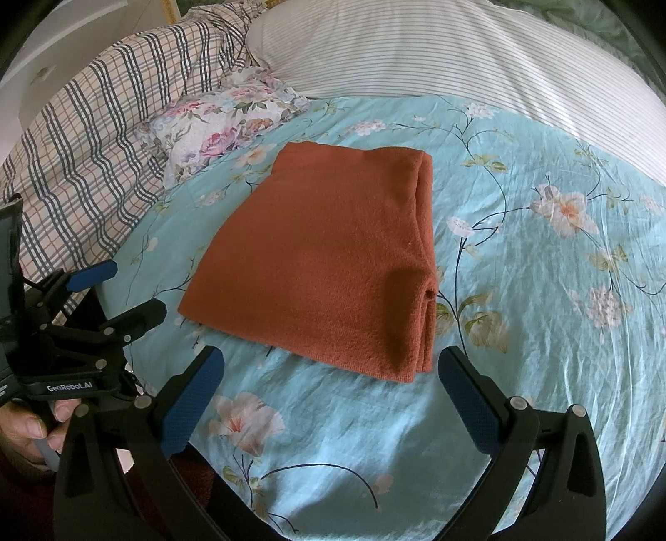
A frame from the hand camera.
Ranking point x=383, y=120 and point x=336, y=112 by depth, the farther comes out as point x=336, y=112.
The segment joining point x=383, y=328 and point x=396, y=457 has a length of ninety-one millimetres.
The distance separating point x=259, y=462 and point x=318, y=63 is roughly seven hundred fifty-three millimetres.
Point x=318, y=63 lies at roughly four hundred eighty-seven millimetres from the camera.
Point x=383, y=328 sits one hundred sixty-seven millimetres from the camera.
